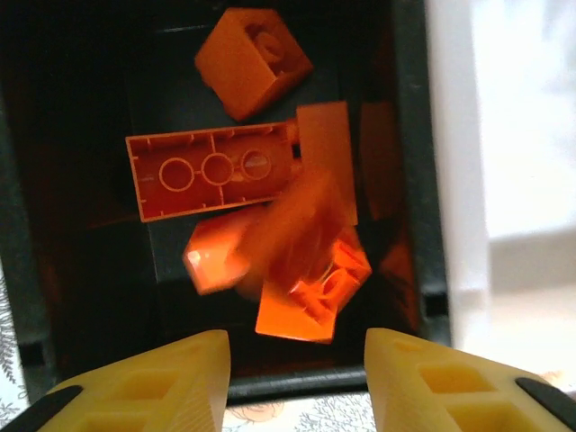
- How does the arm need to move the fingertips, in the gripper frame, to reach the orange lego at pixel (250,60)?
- 1.8 cm left / 6.7 cm up / 7.6 cm forward.
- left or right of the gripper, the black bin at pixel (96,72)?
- Left.
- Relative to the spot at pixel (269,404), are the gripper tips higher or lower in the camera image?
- Higher.
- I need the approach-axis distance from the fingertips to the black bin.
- 7.9 cm.
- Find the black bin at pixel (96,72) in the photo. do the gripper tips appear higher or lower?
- Lower.
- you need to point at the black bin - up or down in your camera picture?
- Up.
